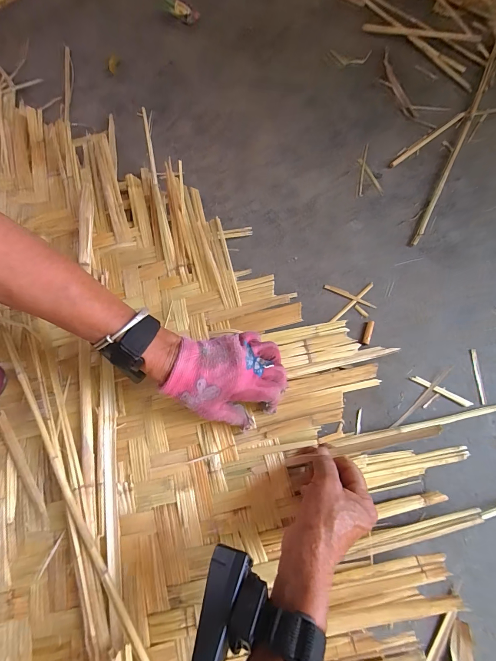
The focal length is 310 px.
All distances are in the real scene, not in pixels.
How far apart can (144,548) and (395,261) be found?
18.63 inches

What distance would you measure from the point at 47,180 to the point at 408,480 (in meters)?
0.659

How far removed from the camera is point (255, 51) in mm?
599

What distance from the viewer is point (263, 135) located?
534 millimetres

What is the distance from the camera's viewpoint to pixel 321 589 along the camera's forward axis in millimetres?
229

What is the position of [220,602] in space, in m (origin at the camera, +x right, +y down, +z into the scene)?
(-0.019, 0.193, 0.222)

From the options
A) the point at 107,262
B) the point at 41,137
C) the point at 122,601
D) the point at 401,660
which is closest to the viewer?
the point at 401,660

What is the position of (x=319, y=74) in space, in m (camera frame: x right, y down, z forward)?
(0.132, -0.470, 0.575)

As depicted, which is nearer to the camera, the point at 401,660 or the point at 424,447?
the point at 401,660

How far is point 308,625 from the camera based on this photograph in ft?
0.690

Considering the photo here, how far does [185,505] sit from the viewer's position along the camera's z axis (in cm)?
34.1

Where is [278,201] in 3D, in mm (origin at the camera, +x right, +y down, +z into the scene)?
(47, -200, 483)

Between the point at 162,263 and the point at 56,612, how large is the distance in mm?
401

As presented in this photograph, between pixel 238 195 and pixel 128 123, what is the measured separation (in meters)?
0.319

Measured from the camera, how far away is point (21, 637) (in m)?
0.317

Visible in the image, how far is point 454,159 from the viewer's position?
0.495 m

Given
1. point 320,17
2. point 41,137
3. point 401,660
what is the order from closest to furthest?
point 401,660 < point 41,137 < point 320,17

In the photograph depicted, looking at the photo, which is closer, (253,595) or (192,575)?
(253,595)

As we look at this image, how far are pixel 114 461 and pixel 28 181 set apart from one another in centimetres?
45.7

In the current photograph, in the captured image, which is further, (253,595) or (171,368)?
(171,368)

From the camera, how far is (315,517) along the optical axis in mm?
261

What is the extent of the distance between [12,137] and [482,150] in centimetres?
76.7

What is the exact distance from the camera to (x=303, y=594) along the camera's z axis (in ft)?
0.742
